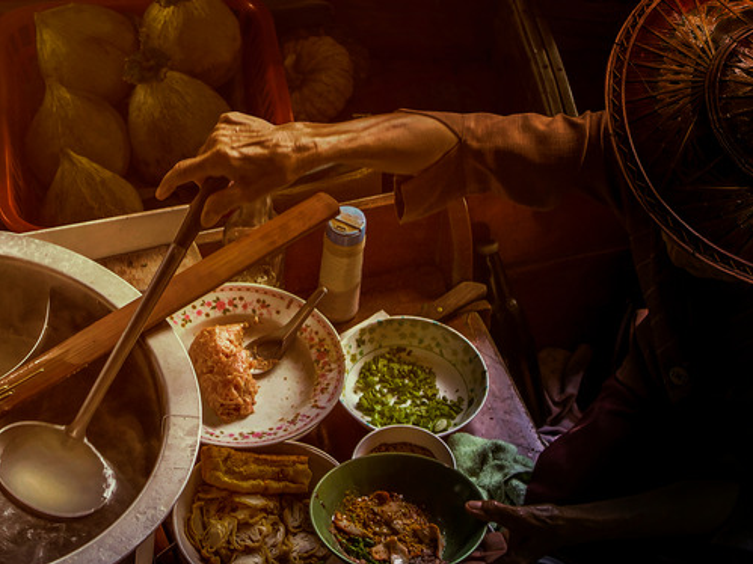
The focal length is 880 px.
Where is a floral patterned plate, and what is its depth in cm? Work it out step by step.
Location: (287, 379)
Edge pixels: (227, 284), (308, 432)
Size in pixels = sqrt((308 - 227)^2 + (432 - 284)^2) = 169 px
Actual size: about 18.1 cm
Depth = focal length * actual size / size in pixels = 880 * 18.1 / 169 = 94.2 cm
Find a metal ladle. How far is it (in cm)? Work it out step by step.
Location: (65, 450)
Edge pixels: (29, 507), (219, 178)
Size in pixels = sqrt((219 - 29)^2 + (507 - 178)^2) = 380 px
Actual size: about 30.9 cm
Depth = focal length * actual size / size in pixels = 880 * 30.9 / 380 = 71.6 cm
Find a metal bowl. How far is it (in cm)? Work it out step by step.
Location: (415, 490)
Edge pixels: (314, 492), (485, 524)
Size in pixels = sqrt((485 - 314)^2 + (524 - 492)^2) = 174 px
Actual size: about 16.7 cm
Depth = focal length * actual size / size in pixels = 880 * 16.7 / 174 = 84.5 cm
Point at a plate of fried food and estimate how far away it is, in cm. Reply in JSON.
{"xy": [255, 522], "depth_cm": 84.1}
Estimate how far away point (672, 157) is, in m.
0.62
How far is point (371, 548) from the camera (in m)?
0.81
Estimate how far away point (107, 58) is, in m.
1.09
